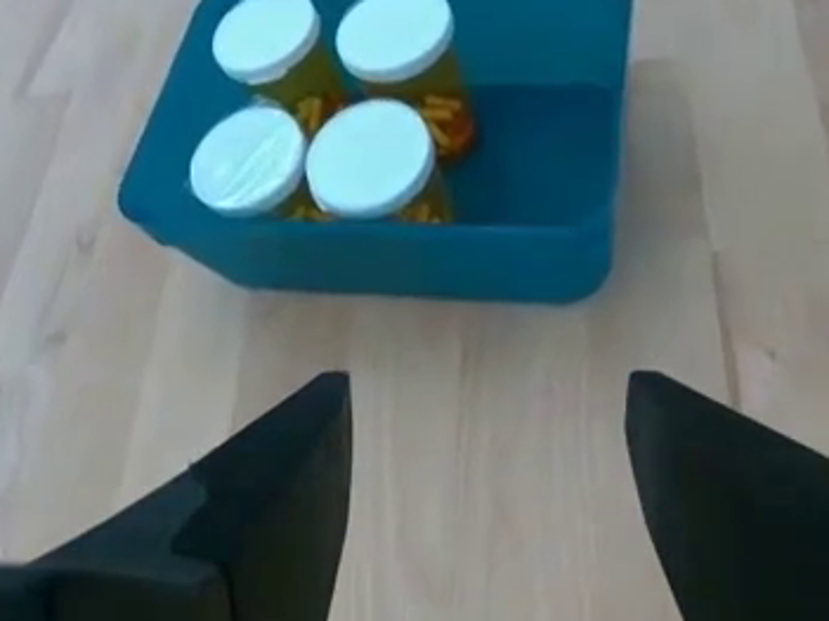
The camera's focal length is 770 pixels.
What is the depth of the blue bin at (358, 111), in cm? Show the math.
Actual size ≈ 18.7 cm
Edge pixels: (159, 101), (619, 125)
Apparent size = sqrt((619 - 159)^2 + (125 - 101)^2) = 461 px
Depth = focal length * actual size / apparent size = 770 * 18.7 / 461 = 31.2 cm
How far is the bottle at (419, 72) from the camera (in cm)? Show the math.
Actual size ≈ 3.8 cm
Edge pixels: (363, 85), (460, 64)
Apparent size = sqrt((460 - 363)^2 + (85 - 64)^2) = 99 px
Depth = focal length * actual size / apparent size = 770 * 3.8 / 99 = 29.6 cm
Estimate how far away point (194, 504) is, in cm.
6.8
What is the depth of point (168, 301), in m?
0.342
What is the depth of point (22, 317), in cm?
36.4
